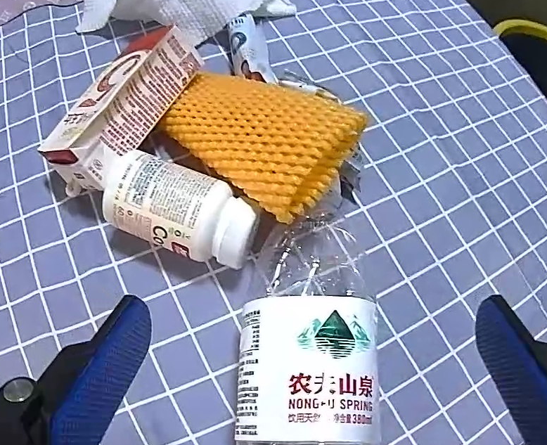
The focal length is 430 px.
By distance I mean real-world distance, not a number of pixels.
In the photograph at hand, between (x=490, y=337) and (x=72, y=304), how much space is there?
22.1 centimetres

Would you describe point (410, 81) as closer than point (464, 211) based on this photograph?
No

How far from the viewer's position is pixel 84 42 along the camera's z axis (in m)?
0.32

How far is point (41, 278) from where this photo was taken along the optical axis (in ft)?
0.78

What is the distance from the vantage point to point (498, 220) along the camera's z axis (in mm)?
282

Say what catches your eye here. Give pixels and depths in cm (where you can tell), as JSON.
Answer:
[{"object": "white pill bottle", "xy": [178, 209], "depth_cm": 21.9}, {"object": "small wrapper", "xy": [245, 46], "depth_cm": 29.5}, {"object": "empty clear water bottle", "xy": [308, 375]}, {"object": "crumpled paper towel", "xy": [190, 0], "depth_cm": 30.2}, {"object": "orange foam net", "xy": [262, 140]}, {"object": "red-and-white carton", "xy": [123, 100], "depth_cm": 23.7}]

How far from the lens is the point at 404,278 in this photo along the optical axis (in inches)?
10.21

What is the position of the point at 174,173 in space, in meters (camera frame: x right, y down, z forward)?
(-0.053, -0.025, 0.228)

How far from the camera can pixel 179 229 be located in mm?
220

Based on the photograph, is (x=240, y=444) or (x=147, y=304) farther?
(x=147, y=304)

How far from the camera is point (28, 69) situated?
0.991ft

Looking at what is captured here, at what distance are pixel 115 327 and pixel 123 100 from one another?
17.5 cm

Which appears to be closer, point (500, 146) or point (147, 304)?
point (147, 304)

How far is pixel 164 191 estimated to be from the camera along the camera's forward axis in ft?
0.72

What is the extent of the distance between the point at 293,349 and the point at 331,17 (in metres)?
0.30

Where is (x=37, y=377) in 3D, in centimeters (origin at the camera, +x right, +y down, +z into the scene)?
(-13.8, 9.2, 21.4)

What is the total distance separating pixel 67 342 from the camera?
225mm
